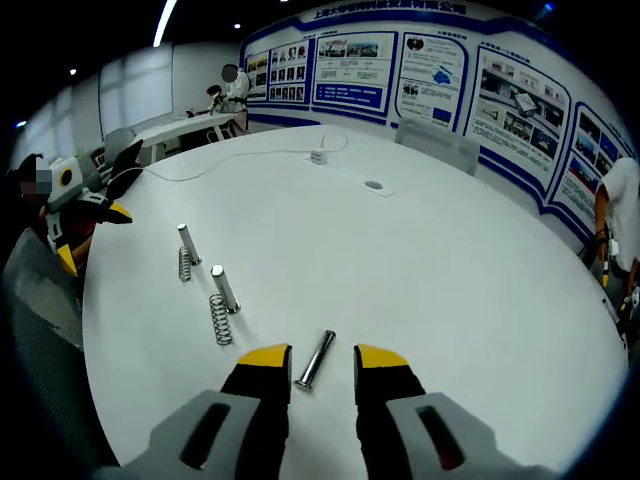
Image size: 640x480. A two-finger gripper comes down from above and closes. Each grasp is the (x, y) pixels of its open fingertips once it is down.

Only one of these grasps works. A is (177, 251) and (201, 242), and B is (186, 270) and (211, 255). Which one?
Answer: A

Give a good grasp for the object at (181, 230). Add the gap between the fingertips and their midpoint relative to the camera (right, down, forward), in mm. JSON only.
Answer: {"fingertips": [[176, 248], [198, 236]], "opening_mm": 33, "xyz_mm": [-169, -6, 221]}

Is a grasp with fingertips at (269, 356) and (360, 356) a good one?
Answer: No

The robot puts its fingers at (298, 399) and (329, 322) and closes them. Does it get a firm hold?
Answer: Yes

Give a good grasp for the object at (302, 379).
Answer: [[295, 393], [335, 327]]

